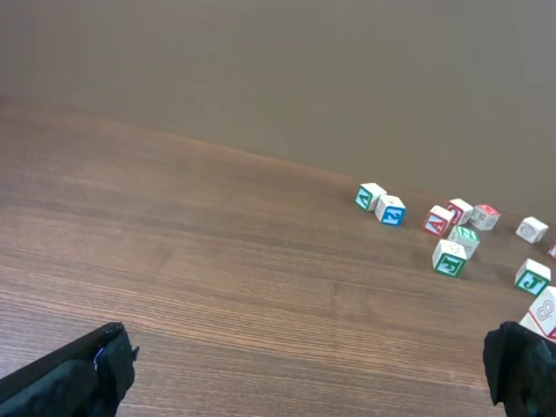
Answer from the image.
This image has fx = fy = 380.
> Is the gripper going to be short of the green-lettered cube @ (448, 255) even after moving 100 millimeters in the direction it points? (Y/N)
Y
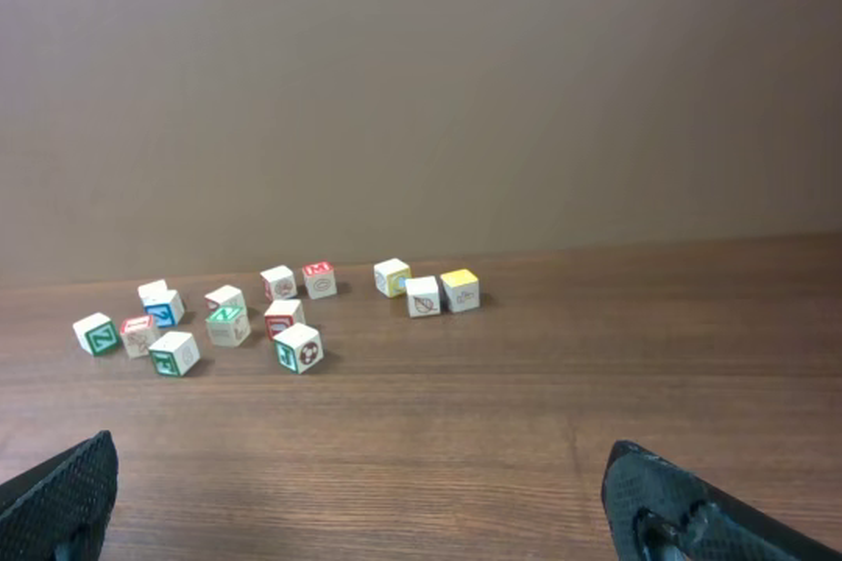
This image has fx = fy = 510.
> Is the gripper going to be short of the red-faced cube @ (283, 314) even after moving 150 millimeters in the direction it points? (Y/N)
Y
